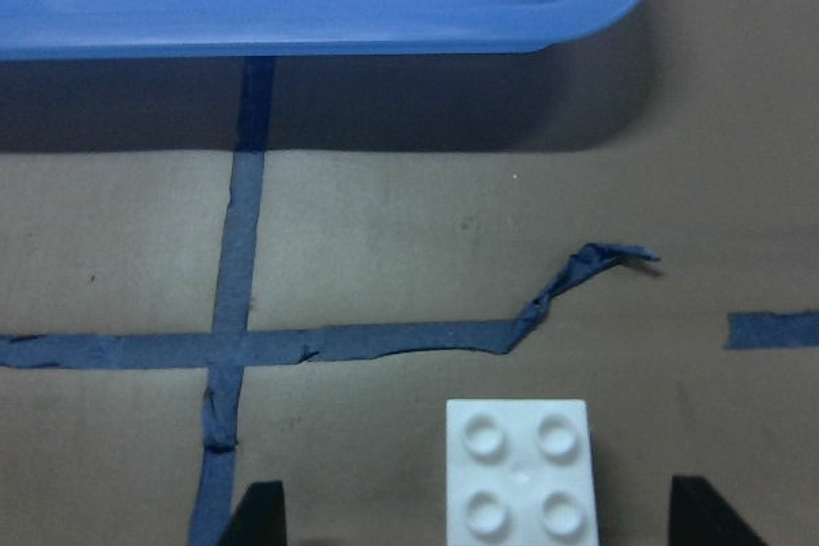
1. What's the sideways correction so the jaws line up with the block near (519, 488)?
0.3 in to the right.
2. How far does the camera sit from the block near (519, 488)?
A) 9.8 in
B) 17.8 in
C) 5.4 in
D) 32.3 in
C) 5.4 in
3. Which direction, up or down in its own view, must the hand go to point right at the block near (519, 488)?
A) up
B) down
A) up
